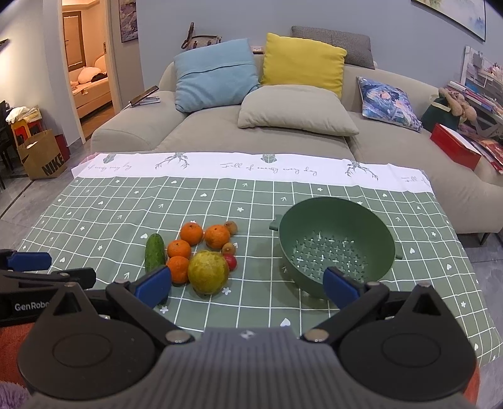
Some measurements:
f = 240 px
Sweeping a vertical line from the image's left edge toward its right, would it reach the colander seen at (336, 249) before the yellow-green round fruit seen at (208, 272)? no
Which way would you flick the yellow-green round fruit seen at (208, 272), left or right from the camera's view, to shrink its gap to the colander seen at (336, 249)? right
